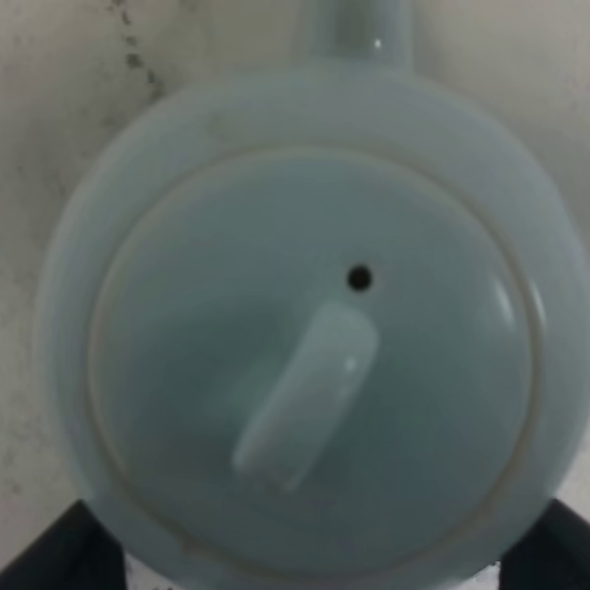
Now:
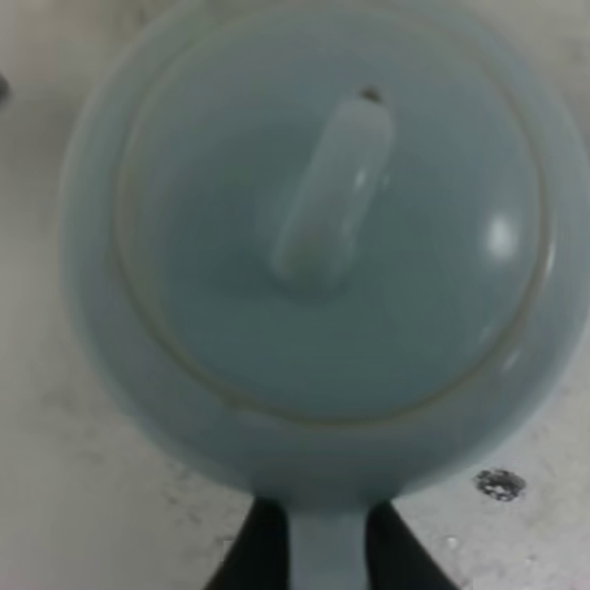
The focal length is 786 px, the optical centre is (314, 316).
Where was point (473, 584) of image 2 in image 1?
out of view
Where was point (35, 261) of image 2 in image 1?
out of view
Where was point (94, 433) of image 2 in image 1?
[25, 463]
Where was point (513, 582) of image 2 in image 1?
out of view
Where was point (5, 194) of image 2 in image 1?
out of view
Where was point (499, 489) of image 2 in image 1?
hidden
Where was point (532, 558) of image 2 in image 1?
out of view
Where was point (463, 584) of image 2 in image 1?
out of view
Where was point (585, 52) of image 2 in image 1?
out of view
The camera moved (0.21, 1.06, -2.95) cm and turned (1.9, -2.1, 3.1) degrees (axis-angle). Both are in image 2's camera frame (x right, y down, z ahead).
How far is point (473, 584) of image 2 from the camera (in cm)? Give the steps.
In image 1: out of view, so can't triangulate
Depth by eye ≈ 19.7 cm
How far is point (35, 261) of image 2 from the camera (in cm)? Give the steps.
In image 1: out of view, so can't triangulate
Depth by eye ≈ 19.3 cm
